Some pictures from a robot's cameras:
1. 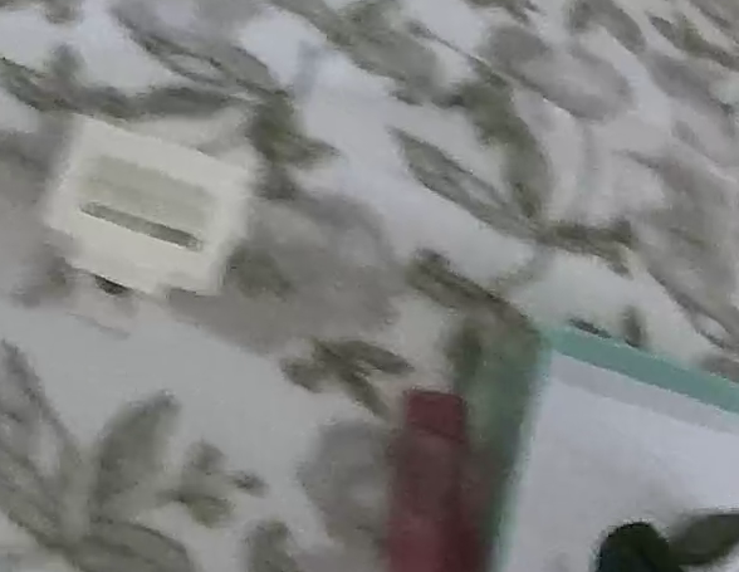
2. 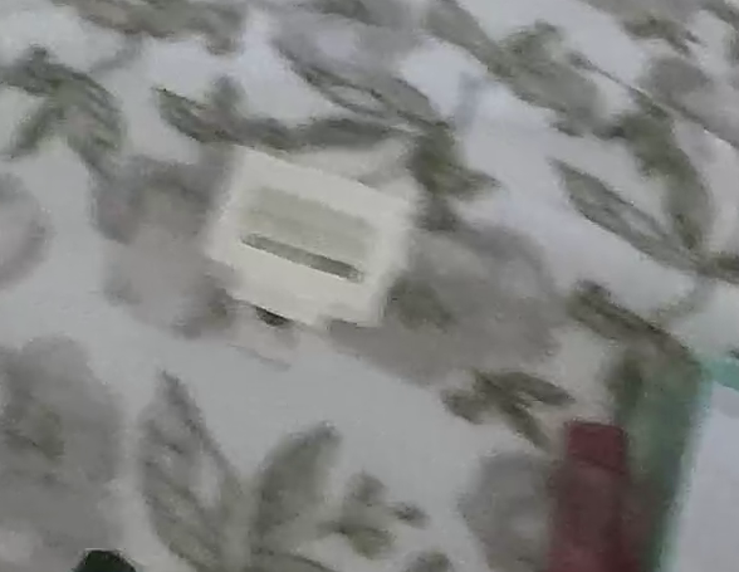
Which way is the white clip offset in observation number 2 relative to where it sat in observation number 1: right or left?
Right
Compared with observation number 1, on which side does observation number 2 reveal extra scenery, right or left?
Left
